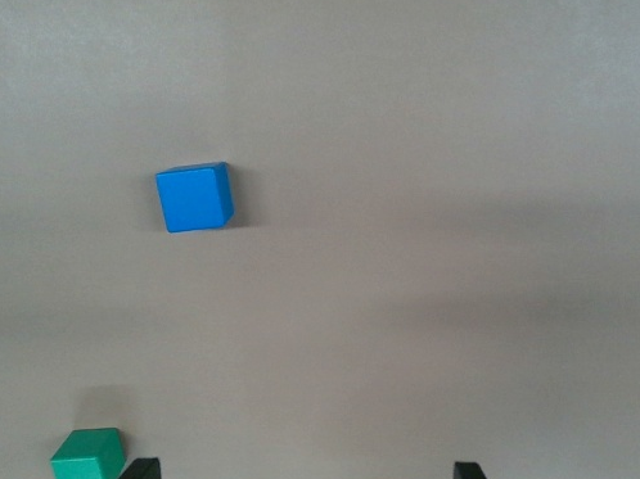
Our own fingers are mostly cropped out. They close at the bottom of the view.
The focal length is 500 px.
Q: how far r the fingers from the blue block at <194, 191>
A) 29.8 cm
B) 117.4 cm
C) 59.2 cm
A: A
